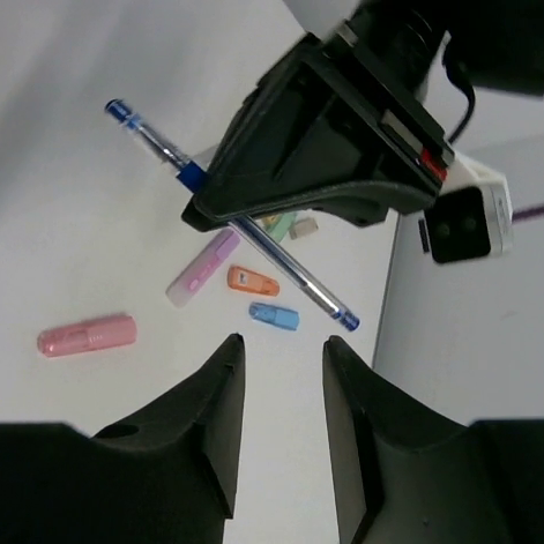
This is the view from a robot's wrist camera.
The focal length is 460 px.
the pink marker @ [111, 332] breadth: 0.025 meters
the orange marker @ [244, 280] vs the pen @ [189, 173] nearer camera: the pen
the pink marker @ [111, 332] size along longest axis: 0.085 meters
